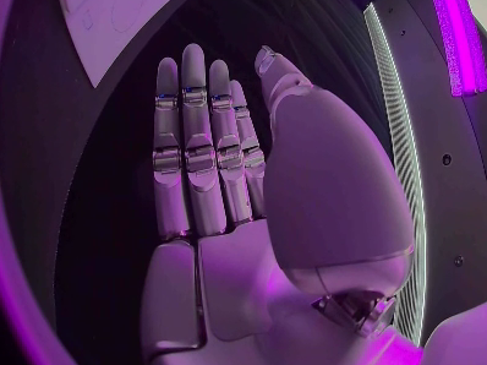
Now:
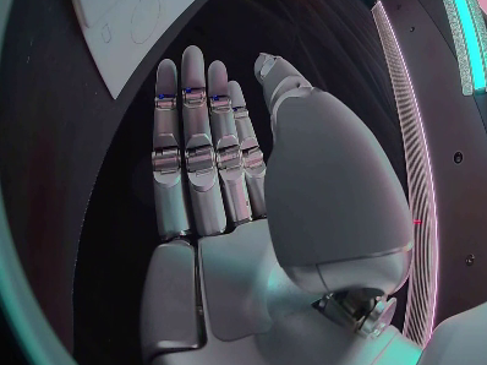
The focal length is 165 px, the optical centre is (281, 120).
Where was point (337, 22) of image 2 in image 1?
[327, 22]
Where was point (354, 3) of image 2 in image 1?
[346, 4]
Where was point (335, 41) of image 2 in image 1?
[325, 40]
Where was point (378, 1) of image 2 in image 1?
[370, 4]
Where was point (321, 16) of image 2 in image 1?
[311, 15]
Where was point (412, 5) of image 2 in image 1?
[404, 9]
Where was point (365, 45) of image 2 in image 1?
[355, 47]
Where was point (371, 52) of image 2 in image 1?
[361, 53]
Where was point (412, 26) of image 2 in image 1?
[404, 29]
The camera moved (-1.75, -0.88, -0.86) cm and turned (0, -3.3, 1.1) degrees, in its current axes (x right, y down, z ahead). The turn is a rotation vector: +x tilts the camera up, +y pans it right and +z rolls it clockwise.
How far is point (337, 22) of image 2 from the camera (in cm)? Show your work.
Same point in image 1: (327, 22)
Lens distortion: too large to triangulate
Depth ≈ 123.7 cm
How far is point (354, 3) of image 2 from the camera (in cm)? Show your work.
Same point in image 1: (346, 4)
Lens distortion: too large to triangulate
Depth ≈ 181.5 cm
